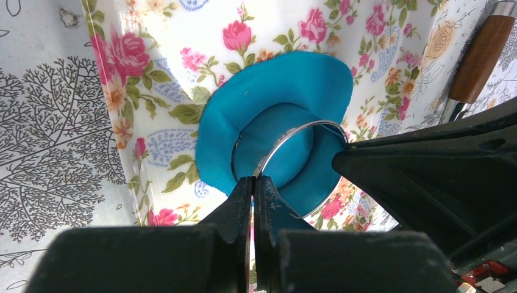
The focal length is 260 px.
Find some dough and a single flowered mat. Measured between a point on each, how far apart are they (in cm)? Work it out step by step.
Dough: pixel (286, 79), depth: about 15.4 cm
Single flowered mat: pixel (183, 37), depth: about 12.0 cm
Gap in the image plane: about 5.2 cm
Depth gap = 15.4 - 12.0 = 3.4 cm
Total distance = sqrt(gap in the image plane^2 + depth gap^2) = sqrt(5.2^2 + 3.4^2) = 6.2 cm
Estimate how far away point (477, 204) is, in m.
0.124
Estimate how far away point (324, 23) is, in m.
0.154
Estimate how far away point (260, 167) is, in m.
0.137
